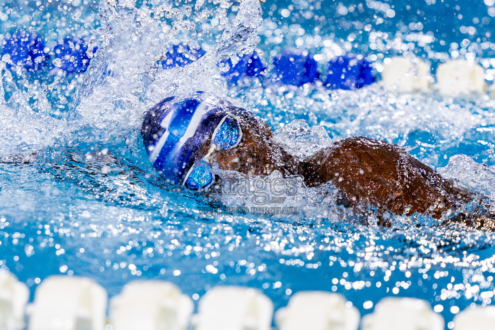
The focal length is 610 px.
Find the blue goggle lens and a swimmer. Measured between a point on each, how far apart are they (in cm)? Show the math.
Blue goggle lens: pixel (228, 134), depth ≈ 108.8 cm
Swimmer: pixel (258, 154), depth ≈ 110.3 cm
Offset across the image ≈ 6.4 cm
Depth offset = 110.3 - 108.8 = 1.5 cm
Straight-line distance = √(offset across the image² + depth offset²) = √(6.4² + 1.5²) = 6.6 cm
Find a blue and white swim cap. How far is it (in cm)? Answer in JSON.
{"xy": [188, 135], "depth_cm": 108.6}
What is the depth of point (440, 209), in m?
1.051
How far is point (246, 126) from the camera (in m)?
1.118
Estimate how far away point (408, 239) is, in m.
0.978
